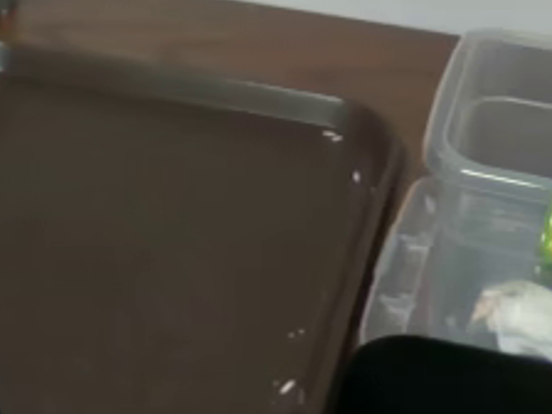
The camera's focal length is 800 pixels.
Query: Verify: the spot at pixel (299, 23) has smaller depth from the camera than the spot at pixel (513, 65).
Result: No.
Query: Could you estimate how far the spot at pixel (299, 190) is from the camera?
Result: 421 millimetres.
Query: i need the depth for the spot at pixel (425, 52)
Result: 567 millimetres.
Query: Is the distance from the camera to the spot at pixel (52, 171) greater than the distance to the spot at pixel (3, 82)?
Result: No.
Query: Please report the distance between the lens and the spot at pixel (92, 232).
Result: 391 millimetres.
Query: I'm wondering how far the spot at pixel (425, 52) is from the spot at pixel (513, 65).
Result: 213 millimetres.
